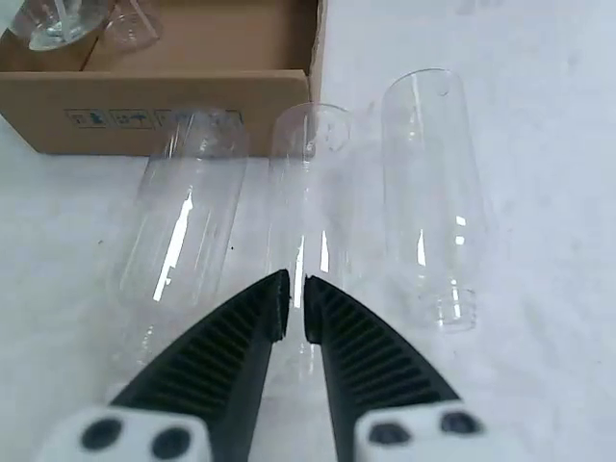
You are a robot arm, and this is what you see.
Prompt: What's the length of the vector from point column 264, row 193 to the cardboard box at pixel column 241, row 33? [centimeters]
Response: The distance is about 14.0 cm.

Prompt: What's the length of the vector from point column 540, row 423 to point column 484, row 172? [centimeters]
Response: The distance is about 12.1 cm.

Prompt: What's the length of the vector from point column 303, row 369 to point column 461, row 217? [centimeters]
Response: The distance is about 10.5 cm.

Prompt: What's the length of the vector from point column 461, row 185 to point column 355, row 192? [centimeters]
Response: The distance is about 5.4 cm.

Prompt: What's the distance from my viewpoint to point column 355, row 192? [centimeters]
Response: The depth is 22.1 cm.

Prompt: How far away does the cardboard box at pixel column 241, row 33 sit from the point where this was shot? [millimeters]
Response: About 296 mm.

